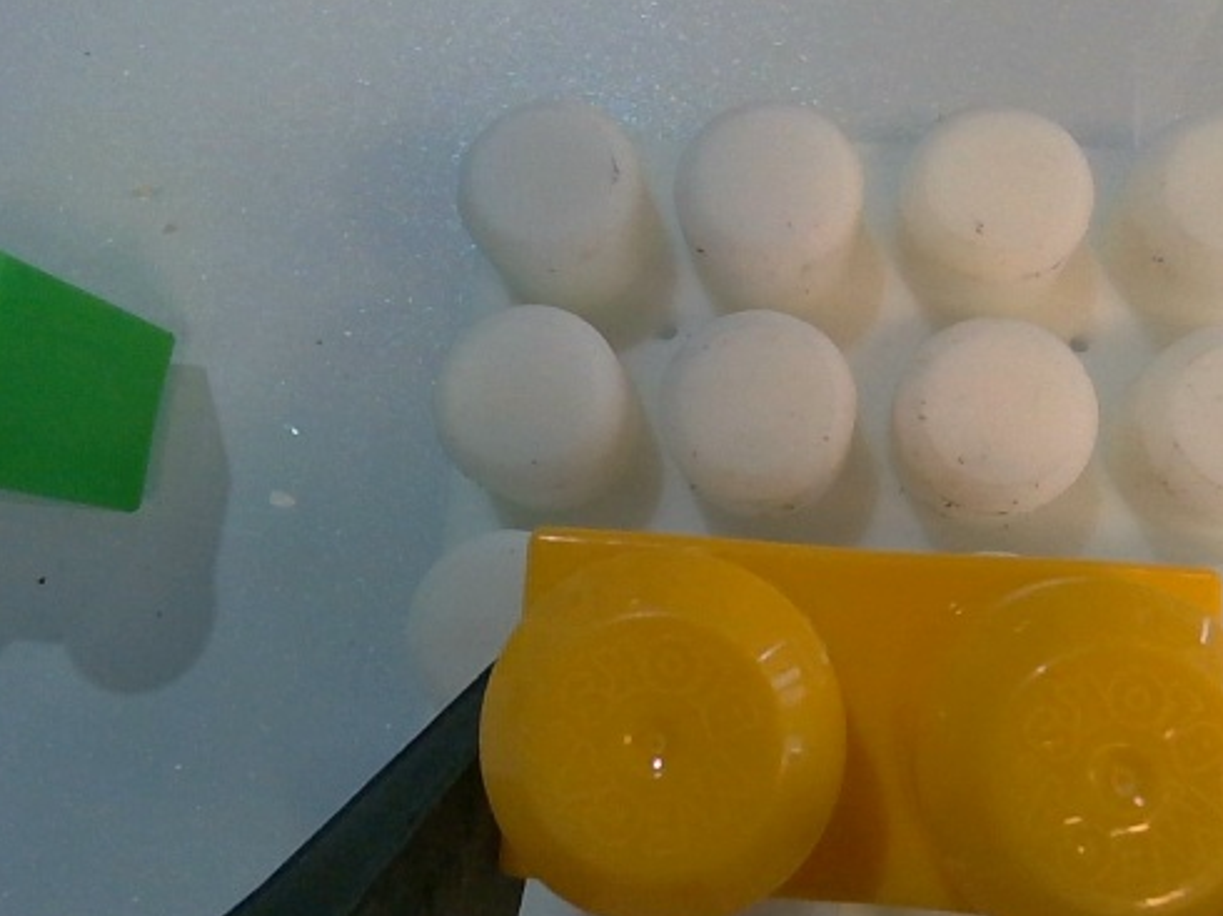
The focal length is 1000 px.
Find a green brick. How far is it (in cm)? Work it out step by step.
Position in the image: (61, 375)
Opposite edges: (28, 493), (66, 282)
Size in pixels = √((66 - 28)² + (493 - 282)²) = 214 px
Real size ≈ 3.0 cm
Distance from the camera = focal length × real size / size in pixels = 1000 × 3.0 / 214 = 14.0 cm
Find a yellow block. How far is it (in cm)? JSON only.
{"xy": [1037, 745], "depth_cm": 6.7}
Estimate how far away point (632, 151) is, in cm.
14.0
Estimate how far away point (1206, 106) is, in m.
0.165
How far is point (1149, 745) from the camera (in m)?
0.067
